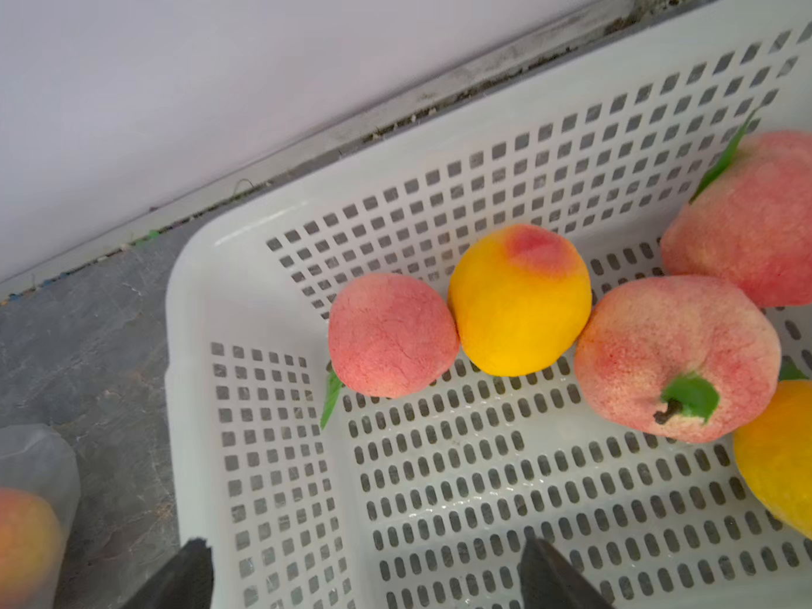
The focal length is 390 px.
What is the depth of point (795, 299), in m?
0.177
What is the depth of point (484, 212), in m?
0.211
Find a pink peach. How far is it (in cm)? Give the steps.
Location: (393, 335)
Endpoints: (328, 335), (458, 335)
Apparent size = 458 − 328 = 130 px
True size ≈ 6.9 cm
Depth = focal length × true size ÷ apparent size = 390 × 6.9 ÷ 130 = 20.7 cm
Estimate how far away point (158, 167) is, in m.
0.311
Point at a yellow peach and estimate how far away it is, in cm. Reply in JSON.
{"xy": [520, 300], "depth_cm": 18.1}
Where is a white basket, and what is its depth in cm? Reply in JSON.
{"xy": [191, 340], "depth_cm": 18.4}
